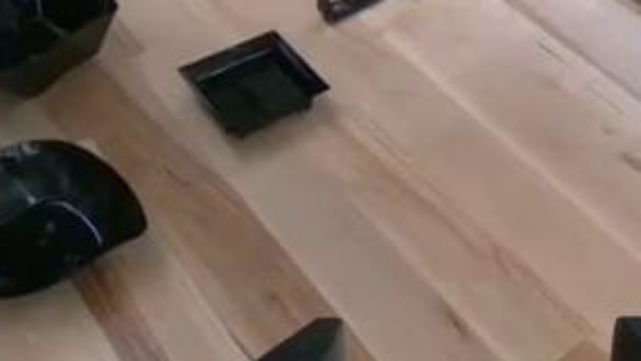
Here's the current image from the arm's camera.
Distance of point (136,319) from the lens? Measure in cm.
Looks like 33.8 centimeters.

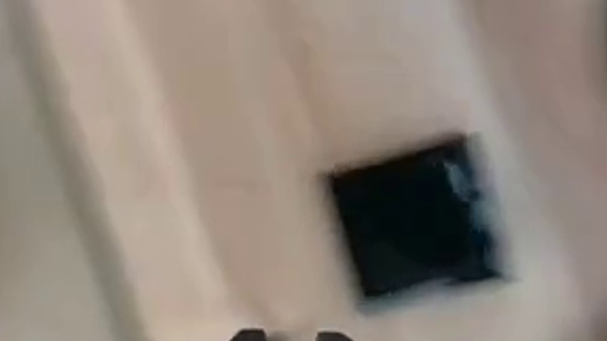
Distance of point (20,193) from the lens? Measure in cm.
Looks like 16.2 centimeters.

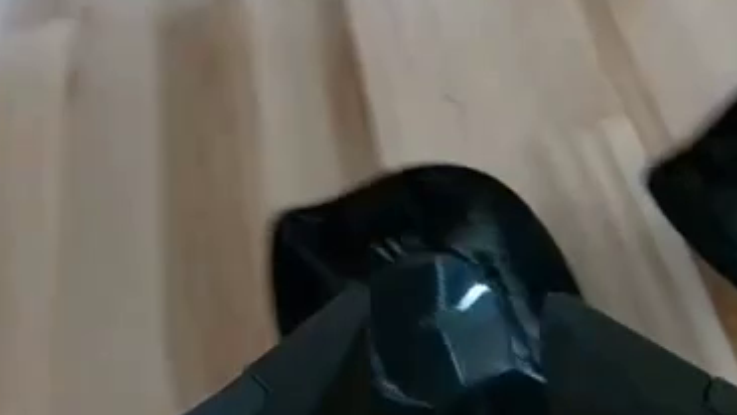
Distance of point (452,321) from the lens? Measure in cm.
Looks like 18.9 centimeters.

